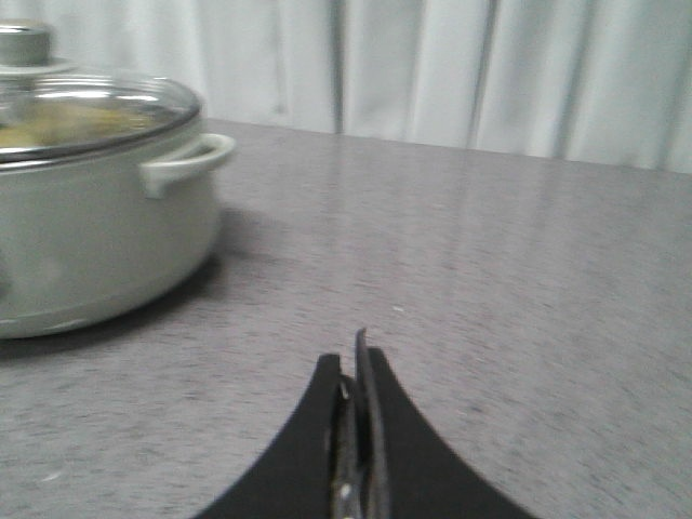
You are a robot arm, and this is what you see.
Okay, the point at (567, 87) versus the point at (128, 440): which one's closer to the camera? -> the point at (128, 440)
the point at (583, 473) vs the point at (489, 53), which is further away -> the point at (489, 53)
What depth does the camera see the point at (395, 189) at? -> 62.9 centimeters
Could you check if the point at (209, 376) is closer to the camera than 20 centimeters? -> no
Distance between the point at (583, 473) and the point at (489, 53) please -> 55.3 centimeters
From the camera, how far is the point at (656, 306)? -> 43.0 centimeters
